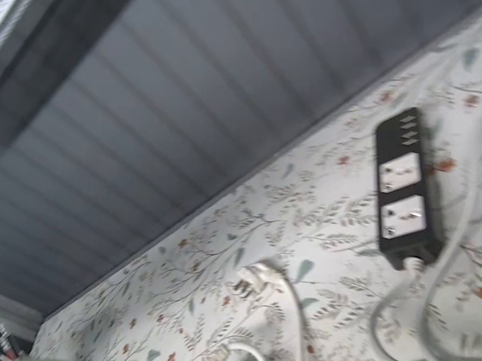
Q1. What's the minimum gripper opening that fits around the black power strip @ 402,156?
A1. around 0.045 m

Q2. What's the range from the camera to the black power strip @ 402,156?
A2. around 0.369 m

